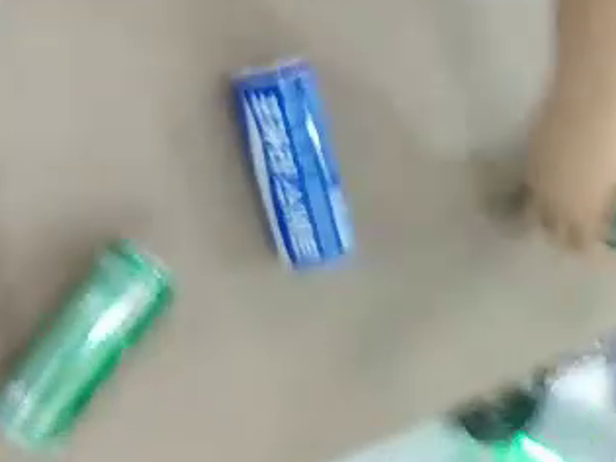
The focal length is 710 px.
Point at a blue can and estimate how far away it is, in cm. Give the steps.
Position in the image: (296, 163)
Endpoints: (269, 66), (316, 264)
Apparent size = √((316 - 269)² + (264 - 66)²) = 204 px
Real size ≈ 13.0 cm
Distance from the camera = focal length · real size / apparent size = 710 · 13.0 / 204 = 45.2 cm
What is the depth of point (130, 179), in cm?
41.3
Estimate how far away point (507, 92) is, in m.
0.590
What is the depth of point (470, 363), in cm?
63.4
